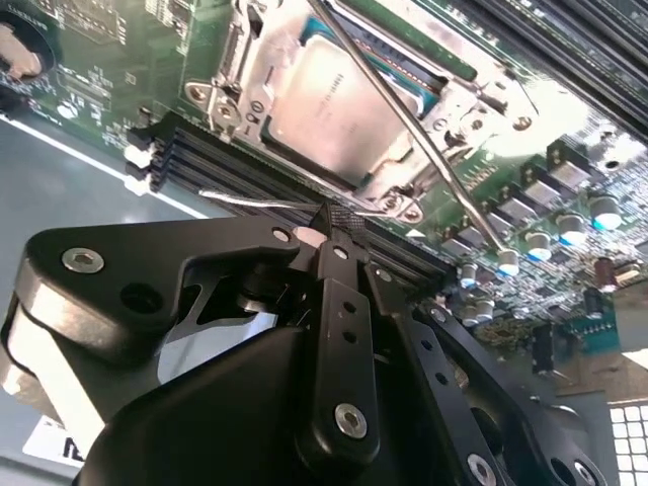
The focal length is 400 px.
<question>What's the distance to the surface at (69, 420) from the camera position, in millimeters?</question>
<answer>64 mm, roughly.</answer>
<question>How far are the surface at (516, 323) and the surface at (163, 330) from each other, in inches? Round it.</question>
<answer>I'd say 8 in.</answer>
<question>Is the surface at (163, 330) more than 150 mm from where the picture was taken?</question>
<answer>No.</answer>
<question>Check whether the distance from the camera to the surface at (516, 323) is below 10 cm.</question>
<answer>No.</answer>
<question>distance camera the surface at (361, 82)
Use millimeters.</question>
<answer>Maybe 116 mm.</answer>
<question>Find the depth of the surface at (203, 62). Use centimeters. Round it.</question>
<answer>That's 13 cm.</answer>
